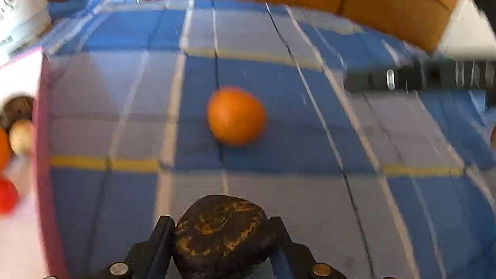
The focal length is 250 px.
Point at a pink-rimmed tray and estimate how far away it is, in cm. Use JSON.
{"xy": [40, 135], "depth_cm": 13.9}
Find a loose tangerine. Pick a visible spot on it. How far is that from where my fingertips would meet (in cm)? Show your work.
Where the fingertips would meet: pixel (218, 221), depth ≈ 13.1 cm
Loose tangerine: pixel (237, 116), depth ≈ 15.6 cm
Forward = object depth - fingertip depth = 15.6 - 13.1 = 2.5 cm
Right of the fingertips ≈ 1.2 cm
Down from the fingertips ≈ -6.1 cm
Distance = √(forward² + right² + down²) = √(2.5² + 1.2² + (-6.1)²) = 6.7 cm
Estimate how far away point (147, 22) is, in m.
0.300
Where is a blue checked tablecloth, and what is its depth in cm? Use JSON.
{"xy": [301, 183], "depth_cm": 16.6}
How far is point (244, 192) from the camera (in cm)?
15.7
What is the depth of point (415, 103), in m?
0.269
